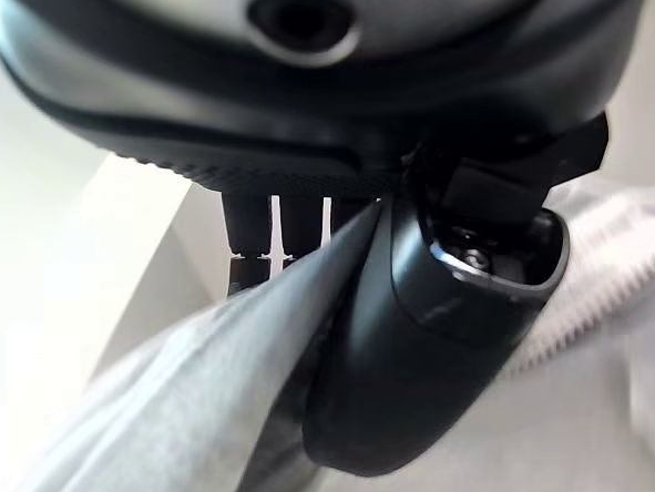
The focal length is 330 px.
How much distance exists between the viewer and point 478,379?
0.229 ft

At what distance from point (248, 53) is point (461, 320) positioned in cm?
5.6

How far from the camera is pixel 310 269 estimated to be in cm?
8.4

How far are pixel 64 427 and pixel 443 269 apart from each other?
0.10m

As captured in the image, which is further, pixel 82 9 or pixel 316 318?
pixel 316 318

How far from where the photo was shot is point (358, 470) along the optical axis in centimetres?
9.4

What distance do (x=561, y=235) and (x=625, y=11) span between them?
0.128 ft

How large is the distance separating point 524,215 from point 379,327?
0.124ft

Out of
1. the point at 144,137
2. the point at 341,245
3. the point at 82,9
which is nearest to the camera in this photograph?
the point at 82,9

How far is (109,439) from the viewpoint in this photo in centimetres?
6.6

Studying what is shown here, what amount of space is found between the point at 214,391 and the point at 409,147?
63 millimetres

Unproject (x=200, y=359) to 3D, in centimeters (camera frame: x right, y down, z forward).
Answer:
(-2.7, 2.5, 7.3)

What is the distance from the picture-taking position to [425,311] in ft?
0.21

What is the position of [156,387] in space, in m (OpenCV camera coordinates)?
(-0.035, 0.029, 0.070)

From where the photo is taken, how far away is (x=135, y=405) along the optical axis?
7.0 centimetres

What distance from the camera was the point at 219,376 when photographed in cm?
7.1

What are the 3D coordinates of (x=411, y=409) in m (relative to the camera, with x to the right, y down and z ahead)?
(0.020, 0.038, 0.076)

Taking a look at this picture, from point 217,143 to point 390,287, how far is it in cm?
4.5

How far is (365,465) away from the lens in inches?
3.58

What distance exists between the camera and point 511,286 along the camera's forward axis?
5.9 cm

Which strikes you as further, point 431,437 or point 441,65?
point 431,437

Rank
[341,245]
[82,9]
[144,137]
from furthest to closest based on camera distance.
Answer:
[341,245] > [144,137] > [82,9]
